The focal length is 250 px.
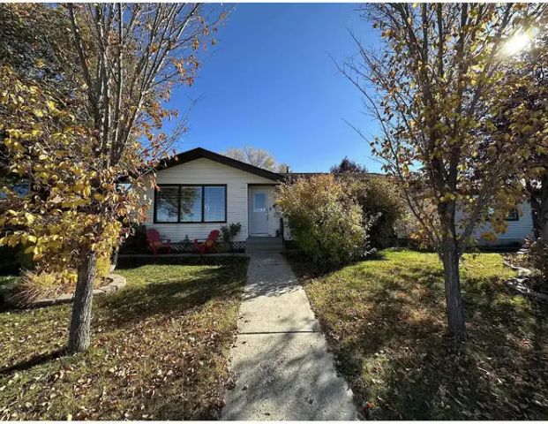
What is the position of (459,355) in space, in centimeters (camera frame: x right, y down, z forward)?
(233, 180, 314)

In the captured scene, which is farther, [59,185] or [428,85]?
[428,85]

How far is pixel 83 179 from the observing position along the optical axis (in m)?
2.26

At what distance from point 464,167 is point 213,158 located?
32.4 ft

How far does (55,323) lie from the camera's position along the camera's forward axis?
4.18 m

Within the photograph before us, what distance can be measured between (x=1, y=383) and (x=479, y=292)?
25.8 ft

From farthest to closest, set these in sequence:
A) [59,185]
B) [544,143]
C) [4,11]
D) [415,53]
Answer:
[4,11]
[415,53]
[544,143]
[59,185]

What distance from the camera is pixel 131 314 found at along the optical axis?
14.9 ft

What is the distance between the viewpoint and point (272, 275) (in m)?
7.24

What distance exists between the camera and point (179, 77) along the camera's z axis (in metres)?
3.92

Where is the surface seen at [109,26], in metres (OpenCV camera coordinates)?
(-2.04, -2.30, 3.11)

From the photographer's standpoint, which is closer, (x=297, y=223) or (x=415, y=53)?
(x=415, y=53)

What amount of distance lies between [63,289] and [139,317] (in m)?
2.32

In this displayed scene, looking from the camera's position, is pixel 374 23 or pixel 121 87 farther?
pixel 374 23

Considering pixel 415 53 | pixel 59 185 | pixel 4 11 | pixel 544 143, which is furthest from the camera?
pixel 4 11

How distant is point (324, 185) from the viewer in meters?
8.55

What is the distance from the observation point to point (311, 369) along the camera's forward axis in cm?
294

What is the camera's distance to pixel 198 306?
4.85 meters

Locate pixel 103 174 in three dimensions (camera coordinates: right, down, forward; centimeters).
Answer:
(-173, -38, 254)

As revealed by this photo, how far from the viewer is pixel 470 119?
295 cm

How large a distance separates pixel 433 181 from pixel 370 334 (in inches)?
94.3

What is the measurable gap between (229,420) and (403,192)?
3580mm

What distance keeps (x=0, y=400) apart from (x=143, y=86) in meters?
3.82
